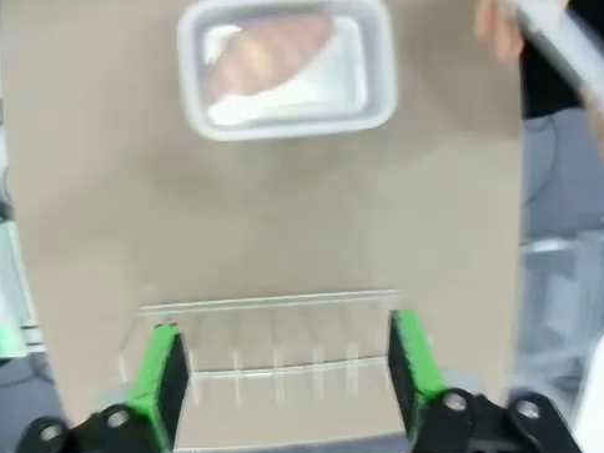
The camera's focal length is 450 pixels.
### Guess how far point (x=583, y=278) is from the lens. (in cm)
It's about 144.6cm away.

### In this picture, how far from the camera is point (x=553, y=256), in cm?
Somewhere near 143.4cm.

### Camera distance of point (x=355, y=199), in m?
About 0.471m from the camera.

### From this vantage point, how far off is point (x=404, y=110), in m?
I'd say 0.454m.

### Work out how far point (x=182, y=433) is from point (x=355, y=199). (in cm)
I get 36.0cm.

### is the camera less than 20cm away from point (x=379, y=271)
No.

